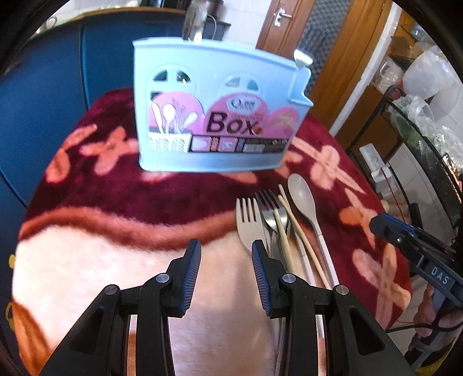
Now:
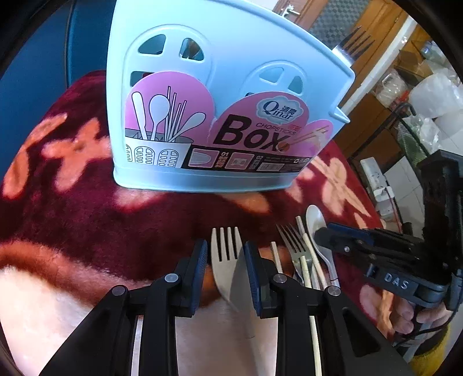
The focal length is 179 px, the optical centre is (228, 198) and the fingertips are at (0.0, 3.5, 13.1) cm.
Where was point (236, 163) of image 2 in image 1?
[225, 146]
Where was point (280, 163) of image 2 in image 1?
[260, 144]
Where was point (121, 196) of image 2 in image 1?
[146, 176]
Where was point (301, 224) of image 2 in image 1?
[282, 190]
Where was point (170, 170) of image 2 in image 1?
[180, 154]
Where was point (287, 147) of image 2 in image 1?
[261, 131]
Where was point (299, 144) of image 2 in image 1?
[271, 128]
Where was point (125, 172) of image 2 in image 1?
[149, 158]
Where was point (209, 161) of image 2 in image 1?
[206, 146]
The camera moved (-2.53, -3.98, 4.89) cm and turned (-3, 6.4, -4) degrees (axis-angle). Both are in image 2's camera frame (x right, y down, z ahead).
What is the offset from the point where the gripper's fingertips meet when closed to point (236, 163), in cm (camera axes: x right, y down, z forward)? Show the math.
In image 1: (225, 146)
Lens distortion: small
With the camera's turn undone = (225, 146) rotated by (3, -6.4, 4) degrees = (209, 134)
Disparity in y = 134 − 163 = -29 px
Pixels from centre = 134 − 198 = -64 px
Depth = (focal length × move down − pixels from centre × move ahead) / disparity = (179 × (-3.98) − (-64) × 4.89) / (-29) = (-712.42 − (-312.96)) / (-29) = -399.46 / (-29) = 13.8 cm
Right of the camera = (x − centre x) × depth / focal length = (236 − 228) × 13.8 / 179 = 0.6 cm
Down from the camera = (y − centre y) × depth / focal length = (163 − 198) × 13.8 / 179 = -2.7 cm
From the fingertips = (right, down, depth) − fingertips = (0.6, -2.7, 13.8) − (0.0, 3.5, 13.1) = (0.6, -6.2, 0.7) cm
Is that point where the fingertips would close? no
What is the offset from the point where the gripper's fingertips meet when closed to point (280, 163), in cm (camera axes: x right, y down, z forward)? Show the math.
In image 1: (260, 144)
Lens distortion: small
With the camera's turn undone = (260, 144) rotated by (3, -6.4, 4) degrees = (244, 136)
Disparity in x = 244 − 280 = -36 px
Pixels from centre = 244 − 228 = 16 px
Depth = (focal length × move right − pixels from centre × move ahead) / disparity = (179 × (-2.53) − 16 × 4.89) / (-36) = (-452.87 − 78.24) / (-36) = -531.11 / (-36) = 14.8 cm
Right of the camera ≈ 4.5 cm
Down from the camera ≈ -3.0 cm
From the fingertips = (right, down, depth) − fingertips = (4.5, -3.0, 14.8) − (0.0, 3.5, 13.1) = (4.5, -6.5, 1.7) cm
Is that point where the fingertips would close? no
